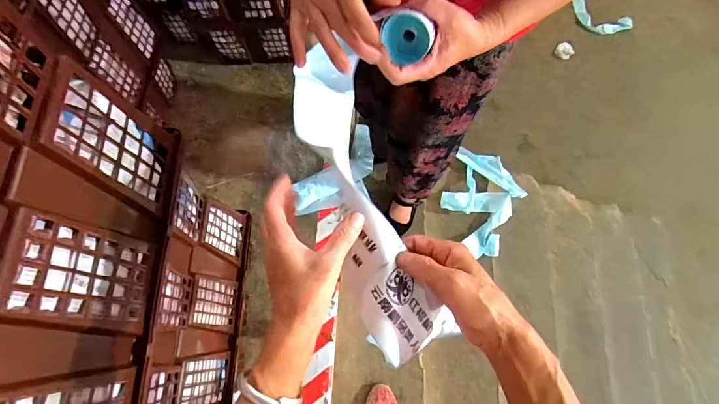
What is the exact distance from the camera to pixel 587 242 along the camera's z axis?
1706mm

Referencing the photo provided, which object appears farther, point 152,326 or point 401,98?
point 401,98

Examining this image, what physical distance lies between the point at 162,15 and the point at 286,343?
3.981 ft

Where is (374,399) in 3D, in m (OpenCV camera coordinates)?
(0.043, 0.548, 1.109)

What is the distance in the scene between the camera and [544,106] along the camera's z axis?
2.34 metres

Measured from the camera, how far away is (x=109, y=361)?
1.479 ft

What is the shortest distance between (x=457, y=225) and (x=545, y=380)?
1125 mm

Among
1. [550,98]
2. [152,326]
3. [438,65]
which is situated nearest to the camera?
[438,65]

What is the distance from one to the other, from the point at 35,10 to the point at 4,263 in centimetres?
58.9

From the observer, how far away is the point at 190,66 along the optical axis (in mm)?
1303

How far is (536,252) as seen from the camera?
1521mm

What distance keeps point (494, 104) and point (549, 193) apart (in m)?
0.92

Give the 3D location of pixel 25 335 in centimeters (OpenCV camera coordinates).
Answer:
(-29.3, 11.8, 35.0)

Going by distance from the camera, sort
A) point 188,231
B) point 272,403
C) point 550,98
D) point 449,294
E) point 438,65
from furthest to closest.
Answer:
point 550,98 > point 188,231 > point 438,65 > point 449,294 > point 272,403

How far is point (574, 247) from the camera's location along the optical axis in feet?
5.62

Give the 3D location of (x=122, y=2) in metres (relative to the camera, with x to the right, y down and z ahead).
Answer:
(-0.561, -0.474, 0.946)

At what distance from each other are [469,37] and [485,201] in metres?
1.09

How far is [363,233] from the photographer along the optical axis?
372mm

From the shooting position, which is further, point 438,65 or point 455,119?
point 455,119

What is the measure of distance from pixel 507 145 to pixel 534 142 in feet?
0.55

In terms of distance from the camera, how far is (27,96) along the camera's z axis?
1.186 ft

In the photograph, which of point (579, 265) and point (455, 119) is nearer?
point (455, 119)

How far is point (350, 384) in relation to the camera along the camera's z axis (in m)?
1.15
